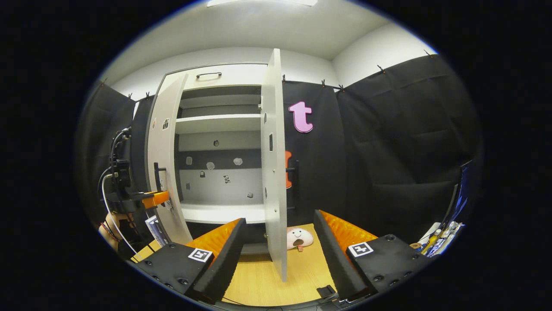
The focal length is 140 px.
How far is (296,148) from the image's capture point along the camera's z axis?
1.975 feet

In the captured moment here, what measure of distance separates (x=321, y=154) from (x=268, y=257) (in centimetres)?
55.5

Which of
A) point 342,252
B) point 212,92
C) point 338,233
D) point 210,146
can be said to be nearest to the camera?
point 342,252

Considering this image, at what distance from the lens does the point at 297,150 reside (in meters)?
0.603

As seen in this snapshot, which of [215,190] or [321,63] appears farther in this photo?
[321,63]

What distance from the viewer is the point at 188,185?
0.451 m

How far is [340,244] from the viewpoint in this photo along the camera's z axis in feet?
0.242

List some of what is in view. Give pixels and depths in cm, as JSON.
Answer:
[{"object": "round plush toy", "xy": [299, 237], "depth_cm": 43.8}]

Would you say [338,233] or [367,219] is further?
[367,219]

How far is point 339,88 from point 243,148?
0.697m

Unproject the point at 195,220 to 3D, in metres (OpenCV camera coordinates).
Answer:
(-0.228, 0.196, 0.302)

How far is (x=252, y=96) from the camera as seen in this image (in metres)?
0.392

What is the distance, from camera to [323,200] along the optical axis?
0.635 metres

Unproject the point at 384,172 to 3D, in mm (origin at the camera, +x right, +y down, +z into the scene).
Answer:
(491, 71, 488)

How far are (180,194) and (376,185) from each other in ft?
2.820

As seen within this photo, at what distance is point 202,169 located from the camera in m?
0.464

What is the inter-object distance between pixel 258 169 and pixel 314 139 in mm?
315

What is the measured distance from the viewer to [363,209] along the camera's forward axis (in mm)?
581
